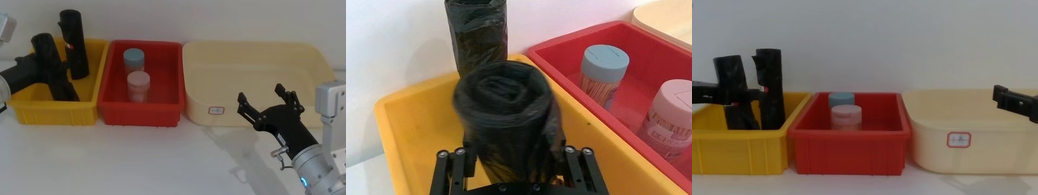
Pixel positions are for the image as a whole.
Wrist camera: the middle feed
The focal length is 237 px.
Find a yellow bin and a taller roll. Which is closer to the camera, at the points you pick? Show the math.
Yellow bin: at (405, 136), depth: about 26.7 cm
Taller roll: at (477, 29), depth: about 17.5 cm
Comparison: 17.5 < 26.7
Closer: taller roll
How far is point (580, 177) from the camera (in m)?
0.131
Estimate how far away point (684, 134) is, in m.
0.222
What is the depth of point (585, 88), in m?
0.286
